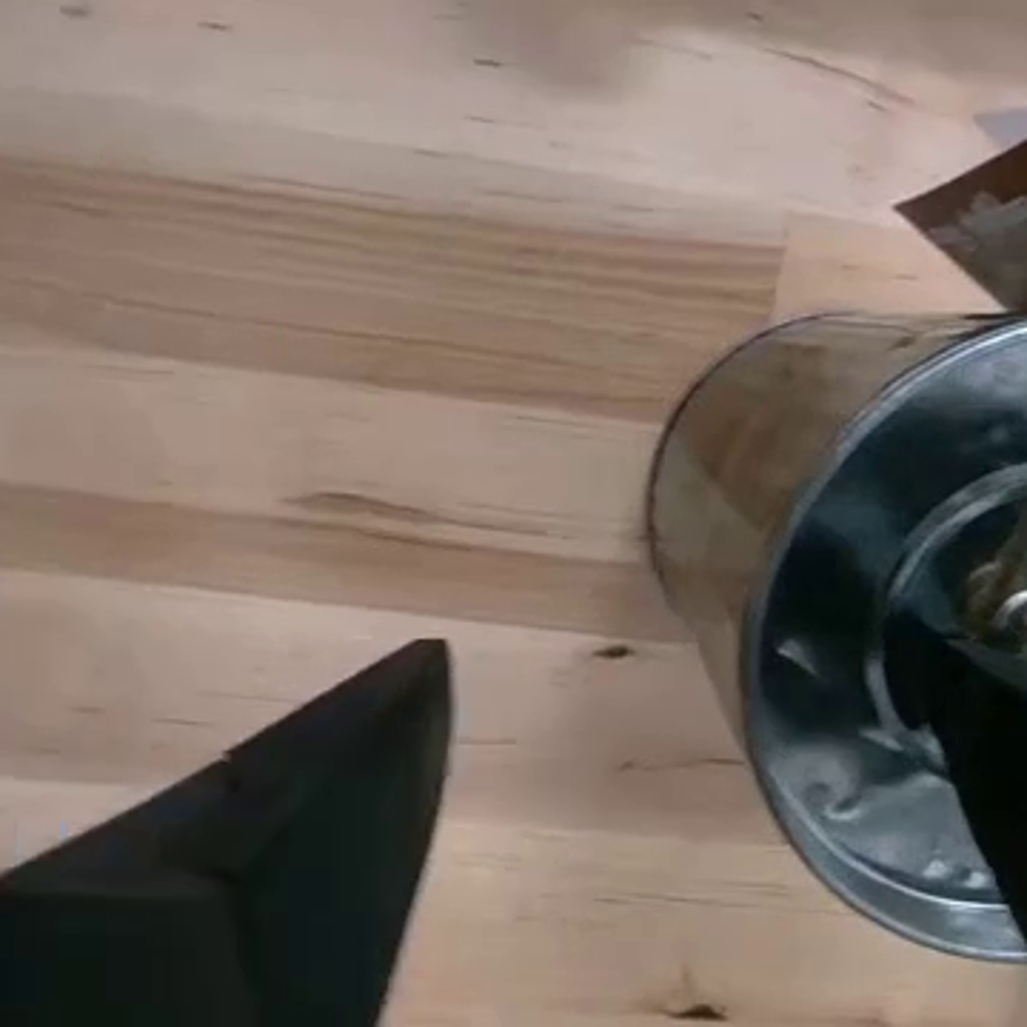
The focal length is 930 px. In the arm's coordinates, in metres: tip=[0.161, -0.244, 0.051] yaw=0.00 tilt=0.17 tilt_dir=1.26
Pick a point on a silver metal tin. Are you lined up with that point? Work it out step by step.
Silver metal tin: at (888, 517)
Where the gripper would land: (673, 558)
Error right in the picture ≈ 0.017 m
Error up in the picture ≈ 0.019 m
Picture right, in the arm's axes = (cos(yaw), sin(yaw)) = (cos(0.00), sin(0.00)) = (1.000, 0.000)
Picture up, in the arm's axes = (-sin(yaw), cos(yaw)) = (0.000, 1.000)
Move = error right × picture right + error up × picture up = 0.017 × (1.000, 0.000) + 0.019 × (0.000, 1.000) = (0.017, 0.019) m
Target = tip + move = (0.161, -0.244) + (0.017, 0.019) = (0.178, -0.225) m
Length of the move = √(0.017² + 0.019²) = 0.025 m
Lined up (within 0.02 m)? 0.025 ≥ 0.02, so no
